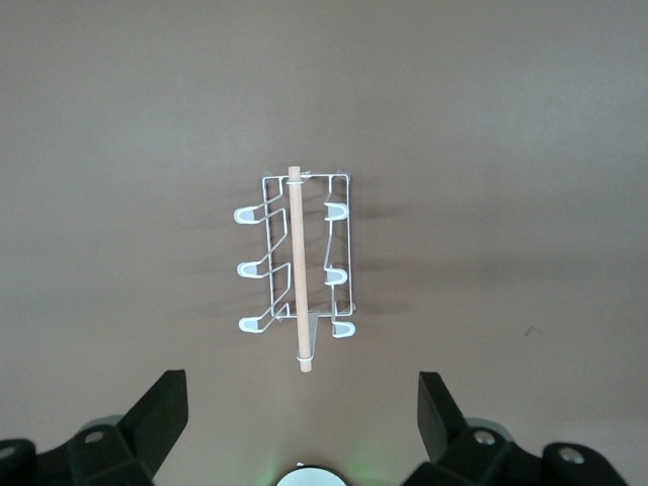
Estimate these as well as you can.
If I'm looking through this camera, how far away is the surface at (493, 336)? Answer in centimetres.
65.7 cm
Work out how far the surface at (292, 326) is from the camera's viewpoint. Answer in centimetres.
66.3 cm
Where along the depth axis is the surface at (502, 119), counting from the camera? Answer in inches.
23.1 in
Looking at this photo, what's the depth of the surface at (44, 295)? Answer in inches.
26.1 in
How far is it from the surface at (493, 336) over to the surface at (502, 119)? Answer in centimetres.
34.9 cm
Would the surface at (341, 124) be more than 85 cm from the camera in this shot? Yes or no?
no
